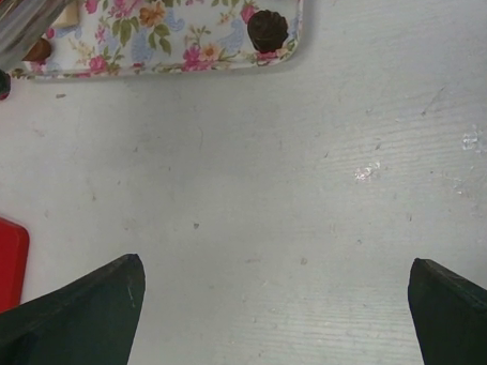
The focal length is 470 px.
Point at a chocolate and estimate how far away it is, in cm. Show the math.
Pixel: (267, 26)
Endpoints: (267, 11), (267, 52)
Size in pixels = 52 - 11 = 41 px
Actual size ~ 2.8 cm
Distance = focal length * actual size / size in pixels = 470 * 2.8 / 41 = 32.1 cm
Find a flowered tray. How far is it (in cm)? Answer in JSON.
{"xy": [166, 27], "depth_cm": 37.0}
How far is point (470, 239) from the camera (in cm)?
29.2
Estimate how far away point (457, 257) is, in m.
0.295
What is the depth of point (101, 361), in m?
0.114
